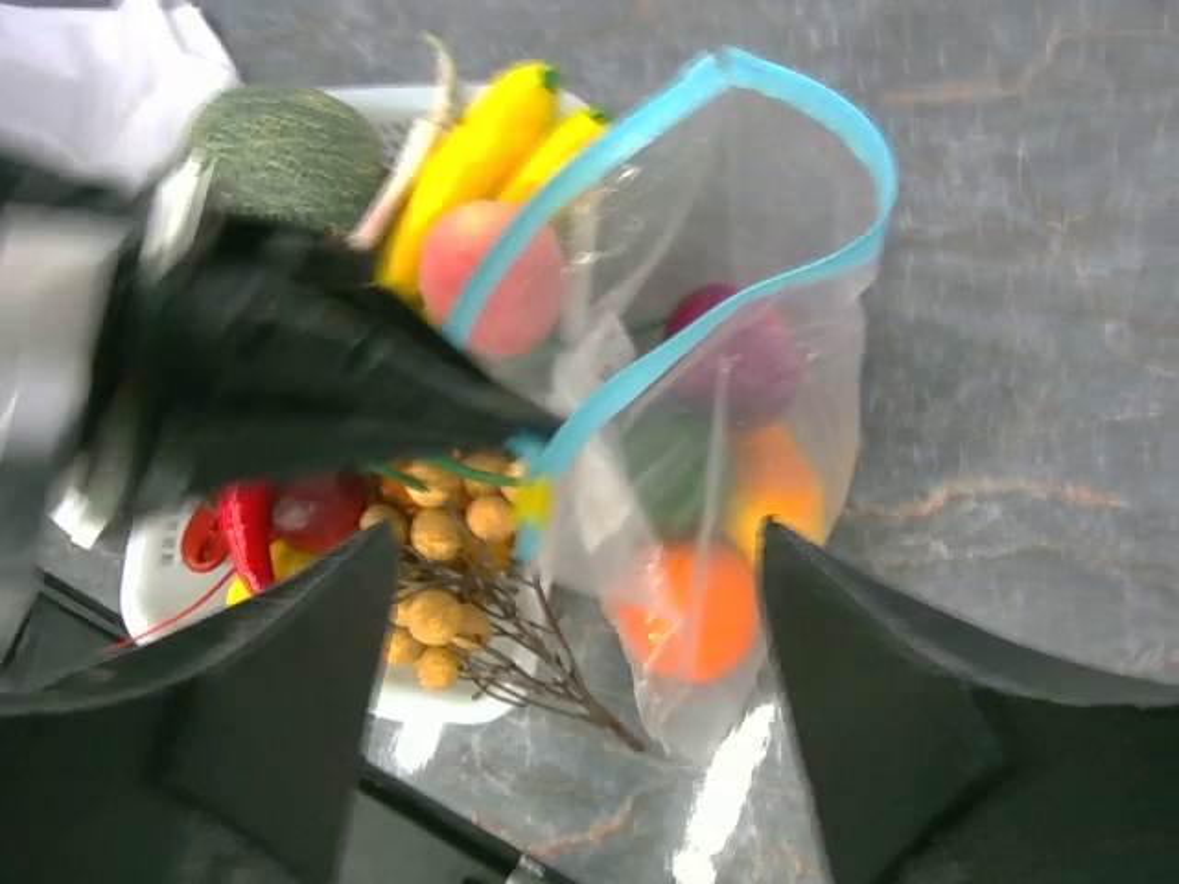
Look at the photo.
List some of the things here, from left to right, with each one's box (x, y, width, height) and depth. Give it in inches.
1. white cloth: [0, 0, 238, 190]; 23.0 in
2. white basket: [120, 85, 464, 639]; 16.9 in
3. dark green melon: [188, 85, 197, 147]; 14.2 in
4. yellow banana: [378, 63, 182, 235]; 13.4 in
5. brown berry branch: [398, 536, 247, 215]; 13.7 in
6. peach: [420, 201, 147, 156]; 13.8 in
7. orange fruit: [462, 536, 52, 35]; 14.1 in
8. yellow banana: [497, 109, 113, 94]; 13.4 in

